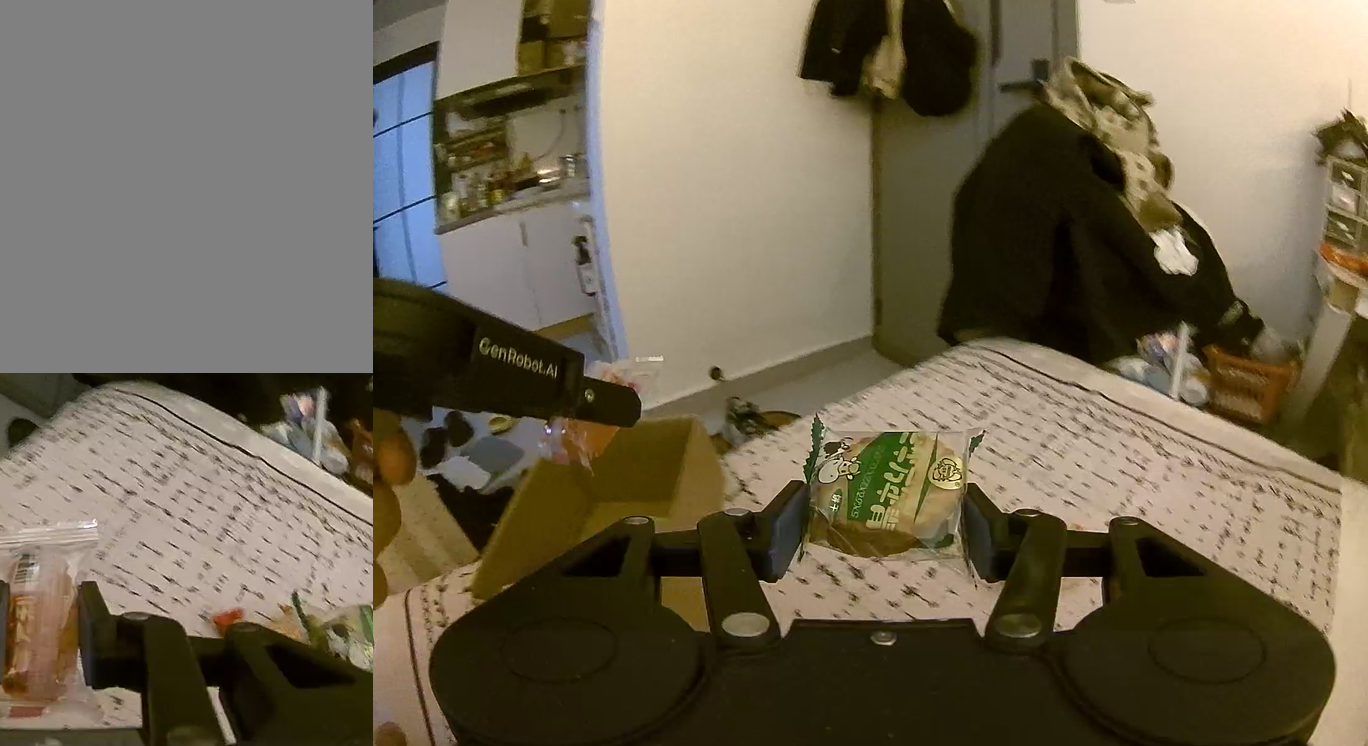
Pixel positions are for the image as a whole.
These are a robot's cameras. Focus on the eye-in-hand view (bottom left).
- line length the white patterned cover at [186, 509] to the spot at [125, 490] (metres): 0.069
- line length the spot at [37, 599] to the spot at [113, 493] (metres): 0.388
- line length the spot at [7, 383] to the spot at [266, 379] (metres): 1.051
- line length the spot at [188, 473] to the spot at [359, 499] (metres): 0.272
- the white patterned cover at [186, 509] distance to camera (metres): 0.539
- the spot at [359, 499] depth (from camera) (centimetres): 68.9
